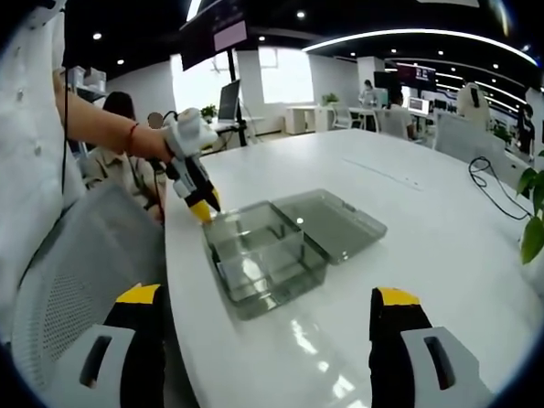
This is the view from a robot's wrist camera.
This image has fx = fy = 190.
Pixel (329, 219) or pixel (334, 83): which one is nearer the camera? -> pixel (329, 219)
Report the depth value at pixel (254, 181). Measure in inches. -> 20.4
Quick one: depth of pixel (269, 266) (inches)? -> 9.4
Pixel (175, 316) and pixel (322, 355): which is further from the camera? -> pixel (175, 316)
